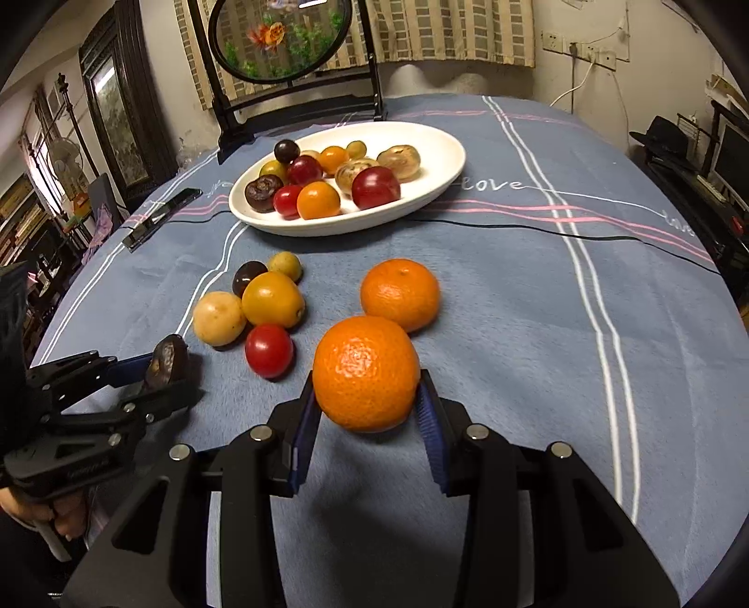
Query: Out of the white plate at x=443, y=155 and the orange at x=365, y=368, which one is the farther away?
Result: white plate
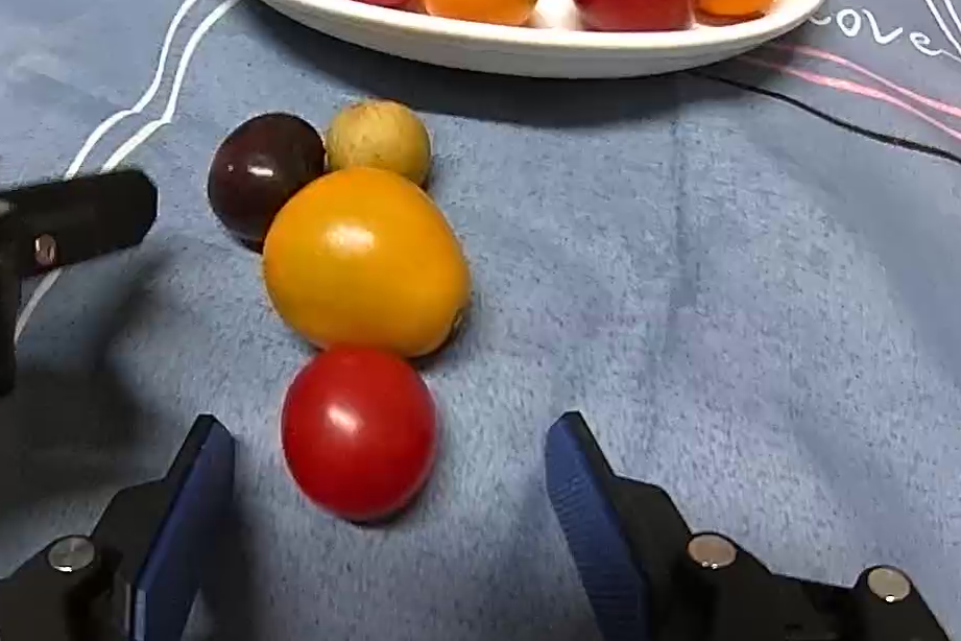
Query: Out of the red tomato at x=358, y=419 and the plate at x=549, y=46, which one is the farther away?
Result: plate
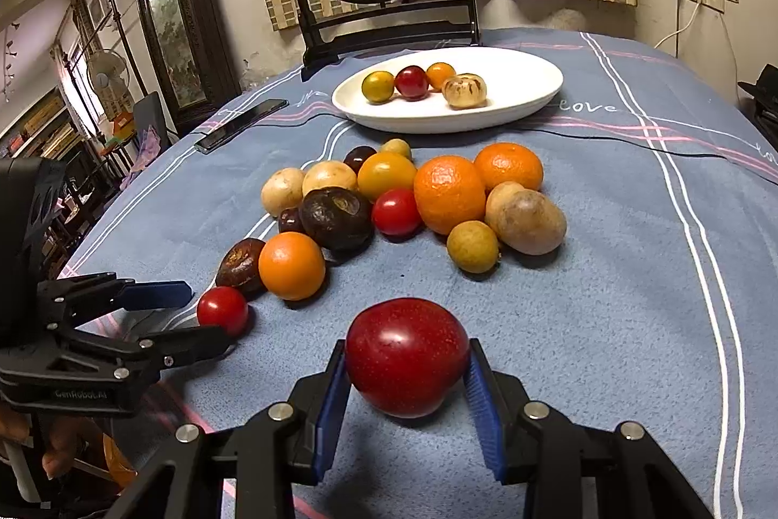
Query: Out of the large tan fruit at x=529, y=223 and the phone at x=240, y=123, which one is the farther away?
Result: phone
